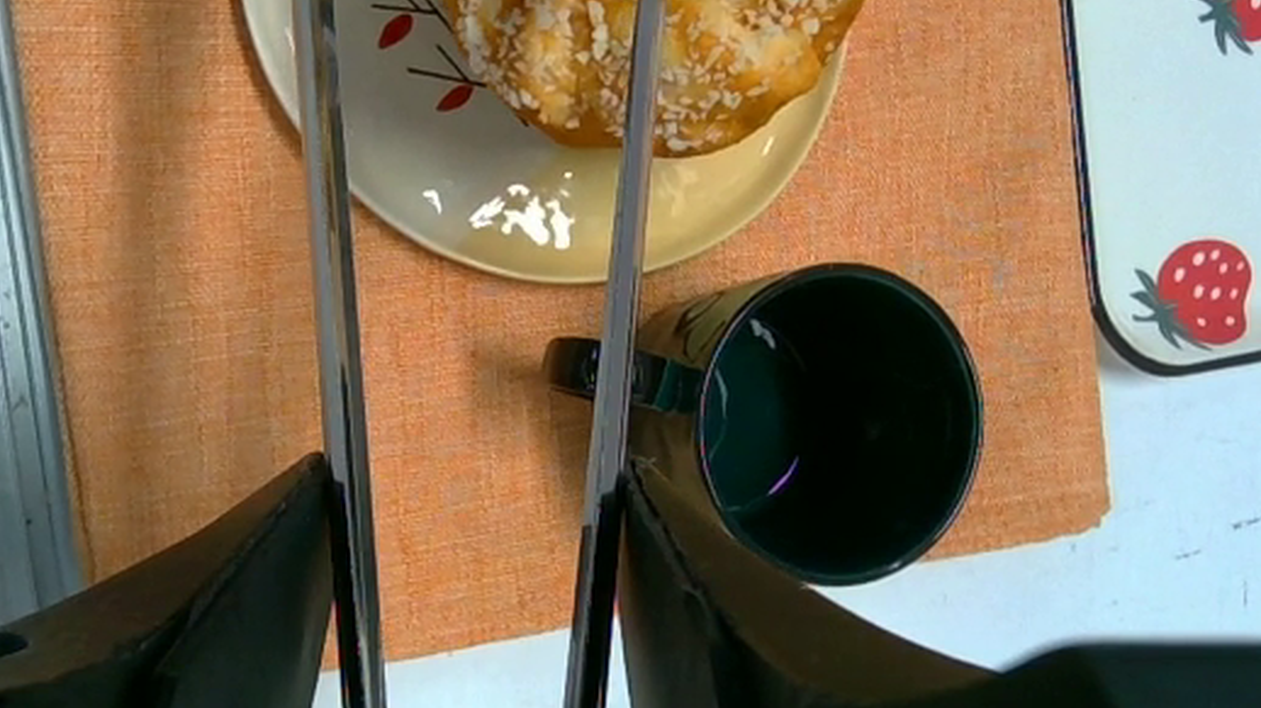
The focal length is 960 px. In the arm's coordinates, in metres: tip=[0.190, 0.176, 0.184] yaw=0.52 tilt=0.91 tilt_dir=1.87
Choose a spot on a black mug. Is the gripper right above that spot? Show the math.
Black mug: at (804, 400)
Going straight down, the gripper lands at: (358, 419)
Error right in the picture ≈ 0.157 m
Error up in the picture ≈ 0.006 m
Picture right, in the arm's axes = (cos(yaw), sin(yaw)) = (cos(0.52), sin(0.52)) = (0.868, 0.497)
Picture up, in the arm's axes = (-sin(yaw), cos(yaw)) = (-0.497, 0.868)
Move = error right × picture right + error up × picture up = 0.157 × (0.868, 0.497) + 0.006 × (-0.497, 0.868) = (0.133, 0.083) m
New position = tip + move = (0.190, 0.176) + (0.133, 0.083) = (0.323, 0.259) m
Length of the move = √(0.133² + 0.083²) = 0.157 m
Lined up (within 0.02 m)? 0.157 ≥ 0.02, so no
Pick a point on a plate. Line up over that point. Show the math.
Plate: at (475, 186)
Going straight down, the gripper lands at: (358, 419)
Error right in the picture ≈ 0.037 m
Error up in the picture ≈ 0.076 m
Picture right, in the arm's axes = (cos(yaw), sin(yaw)) = (cos(0.52), sin(0.52)) = (0.868, 0.497)
Picture up, in the arm's axes = (-sin(yaw), cos(yaw)) = (-0.497, 0.868)
Move = error right × picture right + error up × picture up = 0.037 × (0.868, 0.497) + 0.076 × (-0.497, 0.868) = (-0.006, 0.084) m
New position = tip + move = (0.190, 0.176) + (-0.006, 0.084) = (0.184, 0.260) m
Length of the move = √((-0.006)² + 0.084²) = 0.084 m
Lined up already (within 0.02 m)? 0.084 ≥ 0.02, so no
